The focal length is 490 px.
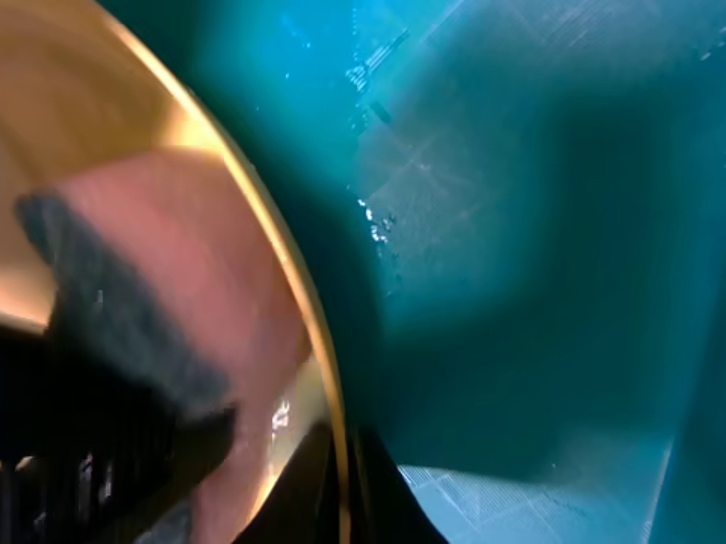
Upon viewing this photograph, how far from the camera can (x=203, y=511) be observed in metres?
0.11

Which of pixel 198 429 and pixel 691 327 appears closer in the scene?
pixel 691 327

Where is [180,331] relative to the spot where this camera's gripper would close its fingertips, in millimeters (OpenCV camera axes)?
(-33, -22, 5)

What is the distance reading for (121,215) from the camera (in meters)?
0.10

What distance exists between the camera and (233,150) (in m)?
0.09

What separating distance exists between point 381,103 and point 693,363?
0.06 m

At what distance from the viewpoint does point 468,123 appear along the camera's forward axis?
77 mm

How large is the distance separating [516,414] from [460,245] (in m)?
0.03

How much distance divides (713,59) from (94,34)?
100 millimetres

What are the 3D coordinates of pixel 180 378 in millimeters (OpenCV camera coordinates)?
(-39, 23, 103)

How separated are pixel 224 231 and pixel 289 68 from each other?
1.26 inches

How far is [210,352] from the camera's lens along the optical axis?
0.327 feet

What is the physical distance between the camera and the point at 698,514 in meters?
0.08

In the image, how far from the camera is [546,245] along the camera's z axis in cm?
7.9

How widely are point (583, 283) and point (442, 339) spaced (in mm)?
25

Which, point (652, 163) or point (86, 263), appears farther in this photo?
point (86, 263)

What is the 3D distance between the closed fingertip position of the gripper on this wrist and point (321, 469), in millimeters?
22

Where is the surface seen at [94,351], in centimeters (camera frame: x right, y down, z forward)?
(-6.0, 1.8, 10.6)

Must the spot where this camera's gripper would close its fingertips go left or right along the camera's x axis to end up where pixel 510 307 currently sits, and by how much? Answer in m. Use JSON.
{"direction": "right", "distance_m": 0.029}

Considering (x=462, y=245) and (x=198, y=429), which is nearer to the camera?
(x=462, y=245)

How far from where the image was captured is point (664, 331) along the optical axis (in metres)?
0.08

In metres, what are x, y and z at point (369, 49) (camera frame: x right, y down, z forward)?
(0.001, -0.035, 0.078)

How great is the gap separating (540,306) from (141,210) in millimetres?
76

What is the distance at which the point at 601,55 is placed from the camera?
0.229 ft
